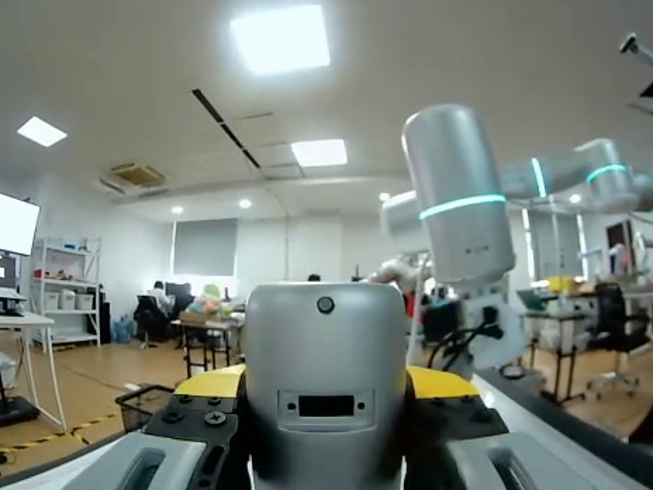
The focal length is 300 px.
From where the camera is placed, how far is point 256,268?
16.622ft

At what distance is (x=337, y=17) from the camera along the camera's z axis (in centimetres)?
152.9

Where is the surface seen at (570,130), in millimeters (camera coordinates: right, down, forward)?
(2887, -1356, 2450)

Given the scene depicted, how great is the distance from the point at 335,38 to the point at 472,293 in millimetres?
2091

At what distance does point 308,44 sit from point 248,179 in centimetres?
275.2

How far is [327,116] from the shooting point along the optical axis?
8.957 ft

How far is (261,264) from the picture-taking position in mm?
5079

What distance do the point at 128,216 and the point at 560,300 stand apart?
24.690ft

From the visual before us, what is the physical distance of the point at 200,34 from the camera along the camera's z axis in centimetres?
154.0

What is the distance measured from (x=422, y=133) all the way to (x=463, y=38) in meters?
2.088

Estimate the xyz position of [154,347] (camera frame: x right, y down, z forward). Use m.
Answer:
(-2.849, 1.689, 4.132)

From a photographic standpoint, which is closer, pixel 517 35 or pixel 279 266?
pixel 517 35

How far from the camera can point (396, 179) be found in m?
4.125

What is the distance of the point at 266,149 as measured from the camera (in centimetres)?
338.4

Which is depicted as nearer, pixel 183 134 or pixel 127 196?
pixel 183 134

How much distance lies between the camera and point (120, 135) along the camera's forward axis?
8.457 ft

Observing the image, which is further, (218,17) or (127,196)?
(127,196)

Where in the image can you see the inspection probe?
(325,435)
